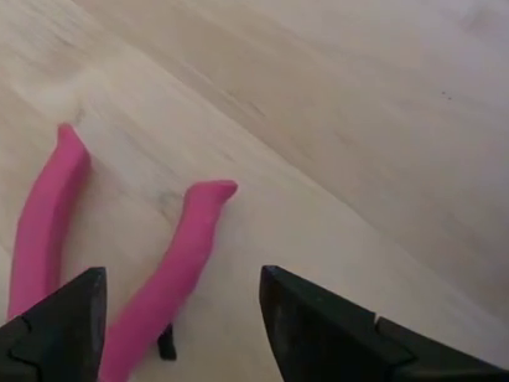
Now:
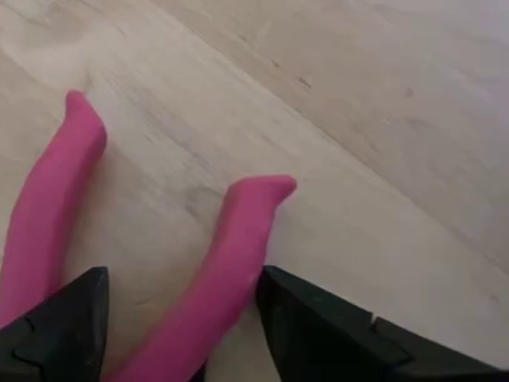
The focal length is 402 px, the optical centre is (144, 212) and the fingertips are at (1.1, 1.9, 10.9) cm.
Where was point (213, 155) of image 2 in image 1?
[179, 166]
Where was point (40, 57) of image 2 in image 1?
[42, 93]
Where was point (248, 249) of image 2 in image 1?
[198, 238]
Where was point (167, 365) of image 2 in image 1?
[140, 333]
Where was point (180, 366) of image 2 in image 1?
[149, 333]
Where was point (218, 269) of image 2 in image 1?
[178, 254]
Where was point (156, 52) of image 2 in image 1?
[135, 87]
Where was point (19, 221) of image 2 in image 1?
[23, 227]
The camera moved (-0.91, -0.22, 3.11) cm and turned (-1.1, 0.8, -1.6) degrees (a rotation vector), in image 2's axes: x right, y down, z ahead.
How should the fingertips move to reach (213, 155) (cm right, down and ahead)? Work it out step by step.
In image 1: (179, 166)
Lens distortion: small
Without the rotation = (179, 166) rotated by (1.1, -0.8, 1.6) degrees = (175, 159)
Parallax in x = 175 - 213 = -38 px
Pixels from centre = 175 - 144 = 31 px
Depth = (focal length * move right - pixels from centre * move ahead) / parallax = (402 * (-0.91) - 31 * 3.11) / (-38) = (-365.82 - 96.41) / (-38) = -462.23 / (-38) = 12.2 cm
Right of the camera = (x - centre x) * depth / focal length = (213 - 144) * 12.2 / 402 = 2.1 cm
Down from the camera = (y - centre y) * depth / focal length = (155 - 212) * 12.2 / 402 = -1.7 cm
Offset = (right, down, depth) - fingertips = (2.1, -1.7, 12.2) - (1.1, 1.9, 10.9) = (1.0, -3.6, 1.3) cm
Between the fingers? no
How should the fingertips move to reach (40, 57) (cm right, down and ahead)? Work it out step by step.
In image 1: (42, 93)
Lens distortion: small
Without the rotation = (42, 93) rotated by (1.1, -0.8, 1.6) degrees = (39, 81)
Parallax in y = 81 - 57 = 24 px
Pixels from centre = 81 - 212 = -131 px
Depth = (focal length * move down - pixels from centre * move ahead) / parallax = (402 * (-0.22) - (-131) * 3.11) / 24 = (-88.44 - (-407.41)) / 24 = 318.97 / 24 = 13.3 cm
Right of the camera = (x - centre x) * depth / focal length = (40 - 144) * 13.3 / 402 = -3.4 cm
Down from the camera = (y - centre y) * depth / focal length = (57 - 212) * 13.3 / 402 = -5.1 cm
Offset = (right, down, depth) - fingertips = (-3.4, -5.1, 13.3) - (1.1, 1.9, 10.9) = (-4.5, -7.0, 2.4) cm
Between the fingers? no
